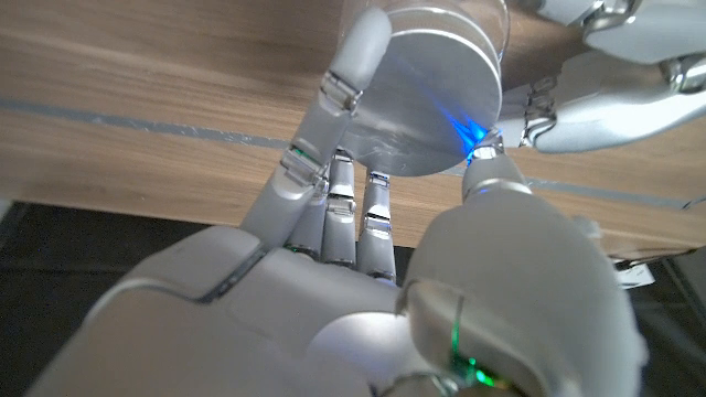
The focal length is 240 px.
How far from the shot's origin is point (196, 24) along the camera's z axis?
17.7cm

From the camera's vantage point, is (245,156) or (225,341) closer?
(225,341)

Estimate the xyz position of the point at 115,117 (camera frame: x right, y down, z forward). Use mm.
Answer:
(-226, -78, 237)

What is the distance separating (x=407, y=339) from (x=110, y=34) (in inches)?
10.70

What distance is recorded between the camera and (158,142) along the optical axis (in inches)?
10.22

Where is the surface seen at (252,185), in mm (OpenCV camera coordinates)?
(-117, -21, 298)

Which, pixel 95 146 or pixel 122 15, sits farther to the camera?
pixel 95 146

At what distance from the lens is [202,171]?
0.286 m

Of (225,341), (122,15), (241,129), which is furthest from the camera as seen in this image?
(241,129)

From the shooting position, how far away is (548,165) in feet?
0.912

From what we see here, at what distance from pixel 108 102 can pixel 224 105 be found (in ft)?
0.351

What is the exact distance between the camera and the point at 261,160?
269 mm

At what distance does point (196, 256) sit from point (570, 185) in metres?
0.387

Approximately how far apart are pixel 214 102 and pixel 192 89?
1.8 centimetres

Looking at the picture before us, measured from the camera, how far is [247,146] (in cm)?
25.7

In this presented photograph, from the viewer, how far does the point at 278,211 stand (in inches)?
3.35

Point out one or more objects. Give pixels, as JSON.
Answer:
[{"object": "silver metal lid", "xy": [425, 106]}]

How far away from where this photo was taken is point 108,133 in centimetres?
25.4
